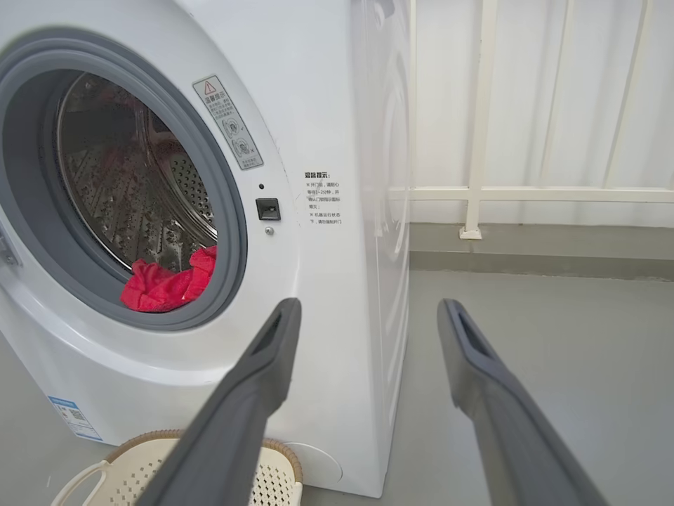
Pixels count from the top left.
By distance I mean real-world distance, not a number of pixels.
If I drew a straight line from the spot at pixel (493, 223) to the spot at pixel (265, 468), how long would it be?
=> 118.5 centimetres
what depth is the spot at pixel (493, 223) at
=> 132.2 centimetres
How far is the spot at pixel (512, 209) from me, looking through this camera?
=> 128.1 centimetres
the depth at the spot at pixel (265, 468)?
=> 47.4 centimetres
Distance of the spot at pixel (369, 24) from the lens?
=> 28.2 centimetres
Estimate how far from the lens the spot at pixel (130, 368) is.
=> 49.5 centimetres
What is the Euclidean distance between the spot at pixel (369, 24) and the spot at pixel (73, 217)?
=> 48.3 centimetres
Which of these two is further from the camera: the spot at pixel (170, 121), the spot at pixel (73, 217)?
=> the spot at pixel (73, 217)
